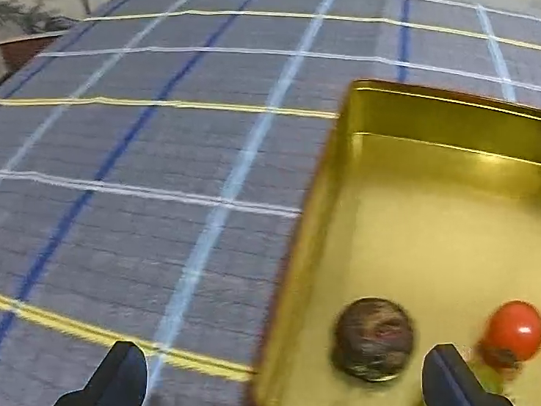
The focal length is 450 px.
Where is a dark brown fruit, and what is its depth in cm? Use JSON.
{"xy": [372, 332], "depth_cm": 19.3}
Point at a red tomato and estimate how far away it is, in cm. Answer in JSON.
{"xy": [514, 335], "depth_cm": 18.7}
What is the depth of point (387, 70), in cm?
40.2
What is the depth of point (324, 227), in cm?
26.6
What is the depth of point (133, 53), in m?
0.460
